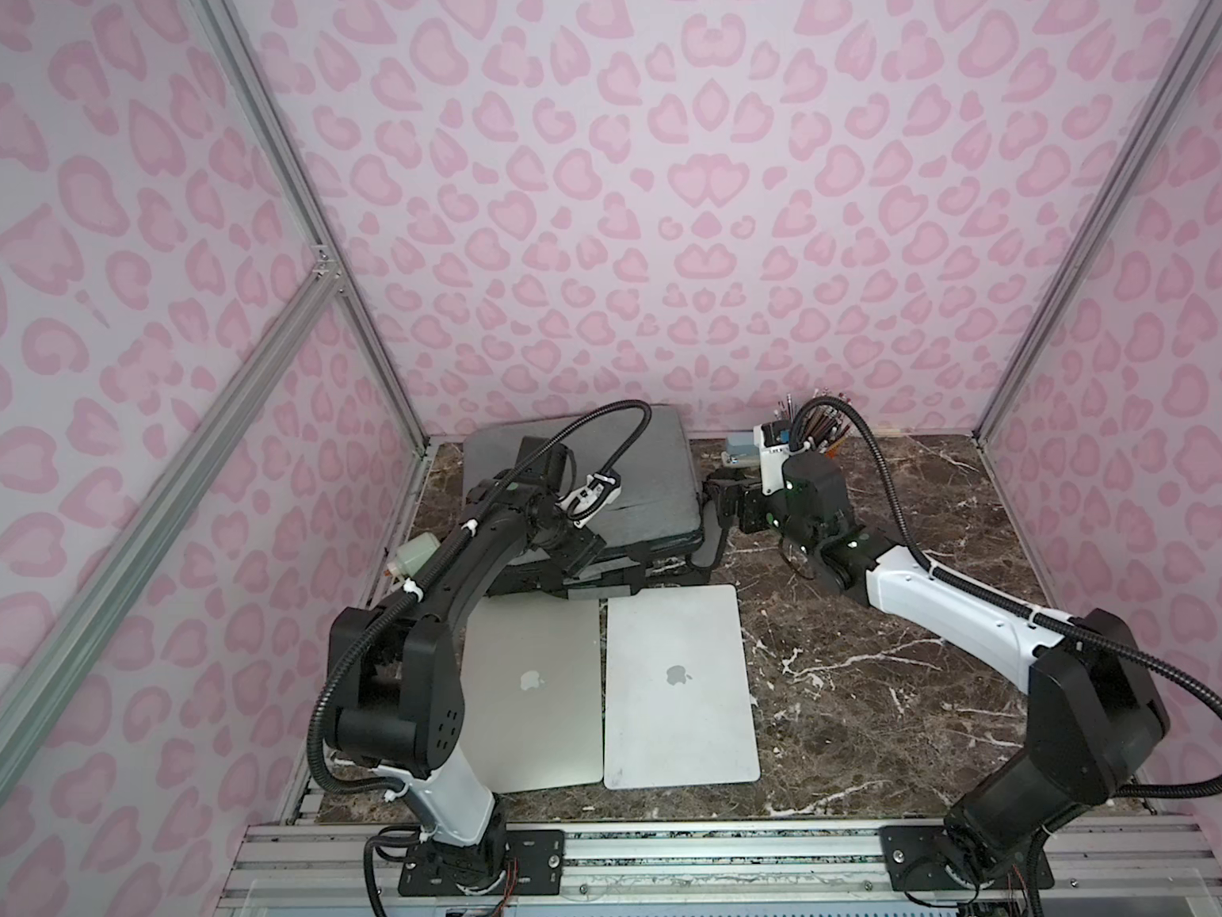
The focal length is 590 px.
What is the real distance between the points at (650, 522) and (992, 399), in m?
0.76
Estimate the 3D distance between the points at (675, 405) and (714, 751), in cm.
66.2
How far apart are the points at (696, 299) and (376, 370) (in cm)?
60.4
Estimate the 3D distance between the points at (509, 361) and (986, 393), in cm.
94.9
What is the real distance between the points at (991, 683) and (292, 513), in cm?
108.0
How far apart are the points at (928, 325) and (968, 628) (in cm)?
71.9
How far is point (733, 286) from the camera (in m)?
1.02
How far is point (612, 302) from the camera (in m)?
1.04
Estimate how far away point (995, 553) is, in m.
1.05
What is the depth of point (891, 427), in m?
1.27
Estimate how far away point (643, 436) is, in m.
0.77
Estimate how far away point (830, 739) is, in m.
0.85
